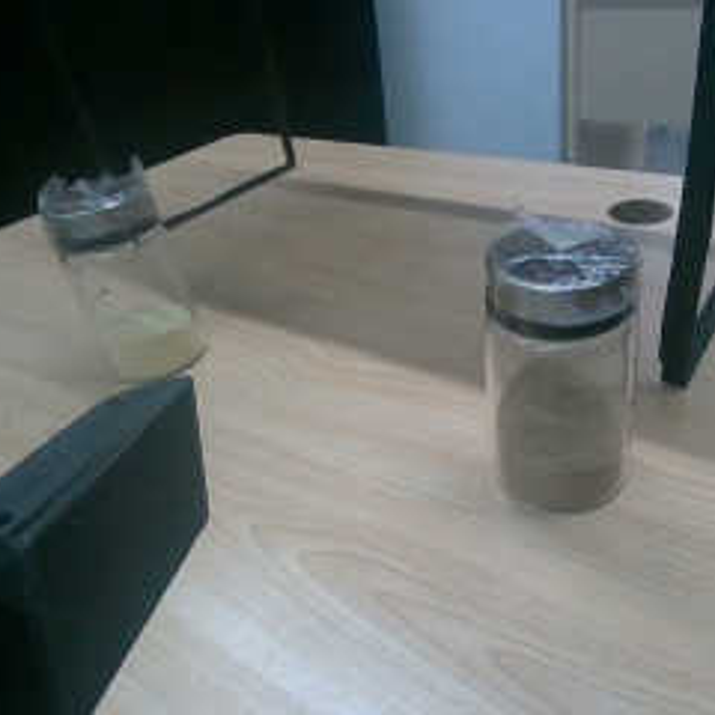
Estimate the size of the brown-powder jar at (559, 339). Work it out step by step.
True size ≈ 12.8 cm
Edge pixels: (555, 511), (563, 219)
Size in the image = √((563 − 555)² + (511 − 219)²) = 292 px
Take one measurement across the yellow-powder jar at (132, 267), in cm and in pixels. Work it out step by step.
True size ≈ 6.4 cm
Edge pixels: (71, 291), (174, 252)
Size in the image = √((174 − 71)² + (291 − 252)²) = 110 px
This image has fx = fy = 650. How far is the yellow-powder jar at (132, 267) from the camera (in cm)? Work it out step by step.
Depth = focal length × true size / size in the image = 650 × 6.4 / 110 = 37.8 cm
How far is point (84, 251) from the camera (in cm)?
36.9
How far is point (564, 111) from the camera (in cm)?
171.9
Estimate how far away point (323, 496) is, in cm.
32.0
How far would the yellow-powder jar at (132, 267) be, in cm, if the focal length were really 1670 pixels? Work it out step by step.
Depth = focal length × true size / size in the image = 1670 × 6.4 / 110 = 97.2 cm
